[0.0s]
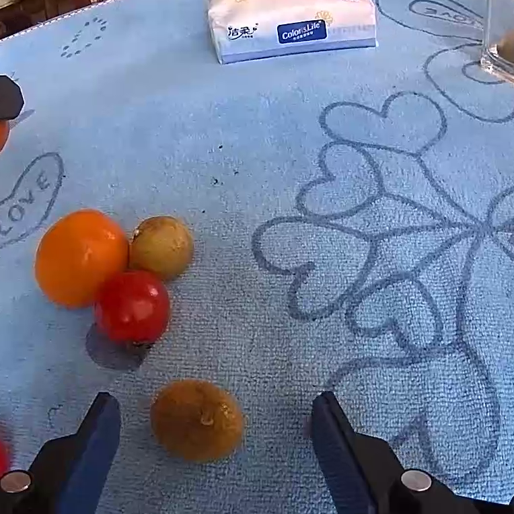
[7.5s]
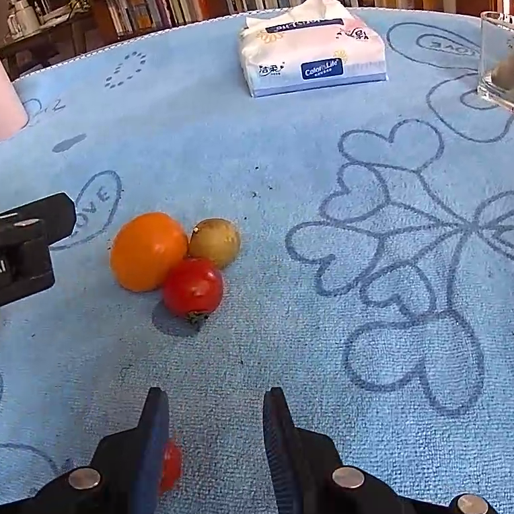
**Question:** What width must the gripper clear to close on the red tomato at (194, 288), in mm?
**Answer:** The width across the red tomato at (194, 288) works out to 28 millimetres.

